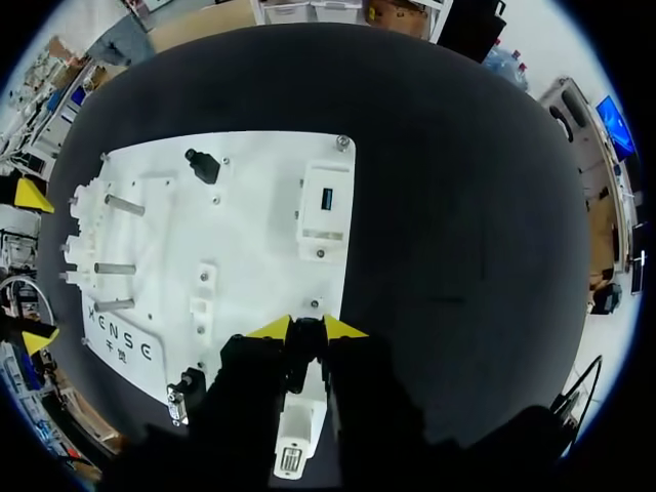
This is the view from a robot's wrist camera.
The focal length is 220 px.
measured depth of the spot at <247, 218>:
13.6cm
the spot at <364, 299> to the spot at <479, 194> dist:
12.7cm
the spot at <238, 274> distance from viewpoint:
13.1cm
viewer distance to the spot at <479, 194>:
13.7cm
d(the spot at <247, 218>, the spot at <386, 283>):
9.9cm
